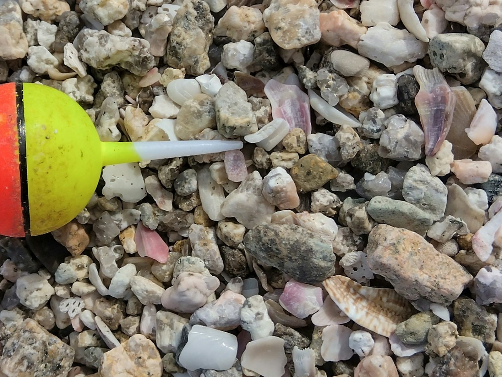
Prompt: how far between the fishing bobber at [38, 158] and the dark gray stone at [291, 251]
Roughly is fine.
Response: 4 centimeters.

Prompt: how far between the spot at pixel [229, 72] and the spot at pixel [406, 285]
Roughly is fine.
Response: 4 centimeters.

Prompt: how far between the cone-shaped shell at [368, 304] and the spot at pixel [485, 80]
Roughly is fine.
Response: 4 centimeters.

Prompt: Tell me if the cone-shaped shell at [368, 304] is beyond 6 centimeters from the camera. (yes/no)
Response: Yes.

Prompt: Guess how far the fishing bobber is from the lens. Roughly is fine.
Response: 12 centimeters.

